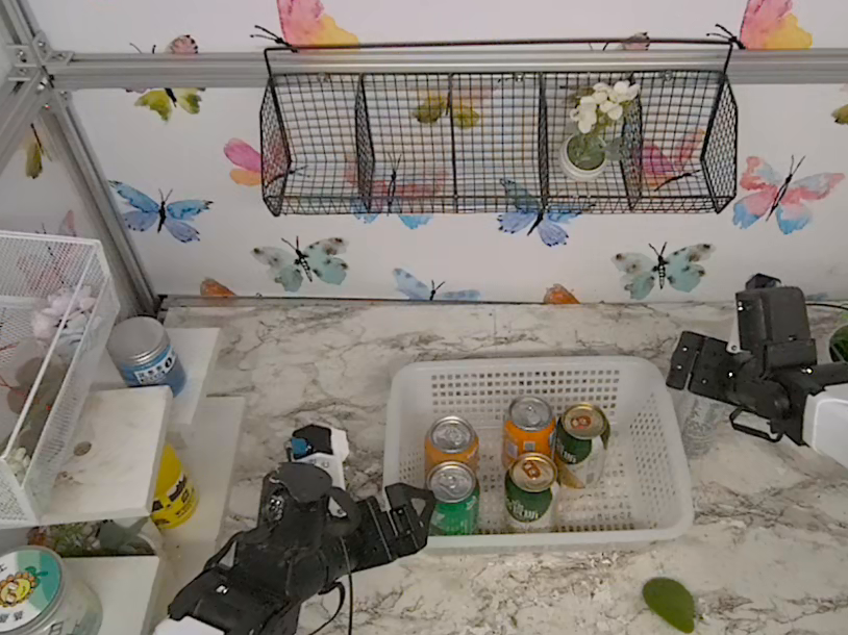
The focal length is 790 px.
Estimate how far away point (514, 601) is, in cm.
92.5
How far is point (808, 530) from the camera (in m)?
0.987
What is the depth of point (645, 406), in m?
1.018
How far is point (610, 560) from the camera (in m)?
0.960
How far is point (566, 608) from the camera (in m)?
0.923
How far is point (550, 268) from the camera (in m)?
1.200
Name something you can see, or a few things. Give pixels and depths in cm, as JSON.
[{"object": "green gold beer can", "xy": [530, 477], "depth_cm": 89.3}, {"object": "green soda can", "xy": [453, 503], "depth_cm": 88.0}, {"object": "green leaf", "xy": [668, 599], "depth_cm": 91.9}]
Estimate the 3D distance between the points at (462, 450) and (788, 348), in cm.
37.9
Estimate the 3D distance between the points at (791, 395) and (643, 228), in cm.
52.2
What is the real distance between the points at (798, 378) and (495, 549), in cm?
42.7
